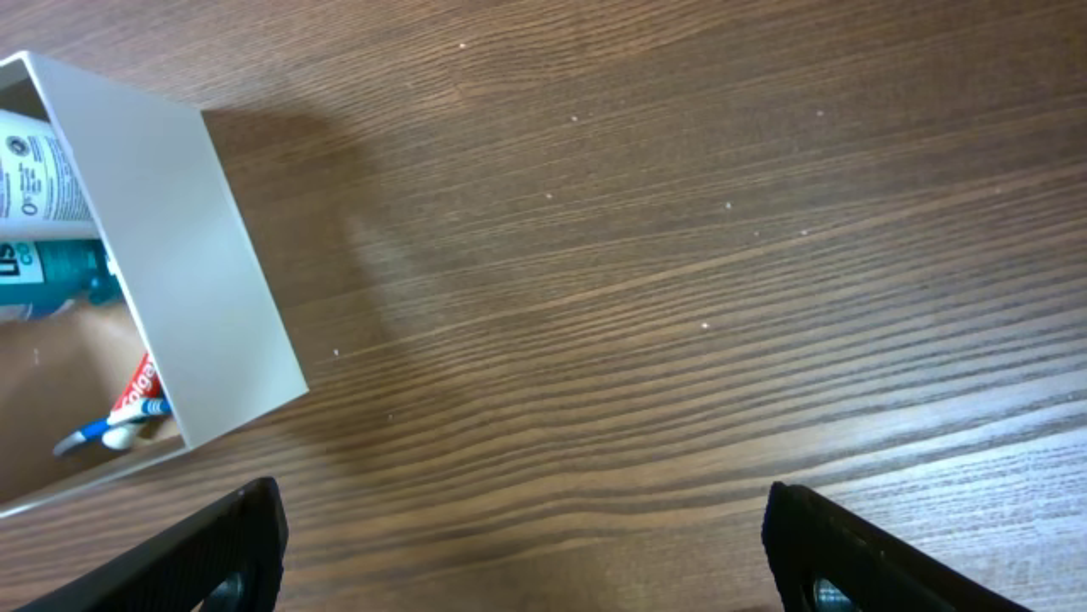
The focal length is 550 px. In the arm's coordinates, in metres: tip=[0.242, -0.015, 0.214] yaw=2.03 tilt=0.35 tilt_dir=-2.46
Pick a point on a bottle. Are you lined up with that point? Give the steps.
Bottle: pixel (43, 203)
Spot straight below the gripper: (571, 329)
Error right in the picture ≈ -0.225 m
Error up in the picture ≈ 0.063 m
Picture right, in the arm's axes = (cos(yaw), sin(yaw)) = (cos(2.03), sin(2.03)) = (-0.443, 0.896)
Picture up, in the arm's axes = (-sin(yaw), cos(yaw)) = (-0.896, -0.443)
Move = error right × picture right + error up × picture up = -0.225 × (-0.443, 0.896) + 0.063 × (-0.896, -0.443) = (0.043, -0.230) m
Goal = tip + move = (0.242, -0.015) + (0.043, -0.230) = (0.285, -0.245) m
Length of the move = √(0.043² + (-0.230)²) = 0.234 m
Lined up (within 0.02 m)? 0.234 ≥ 0.02, so no
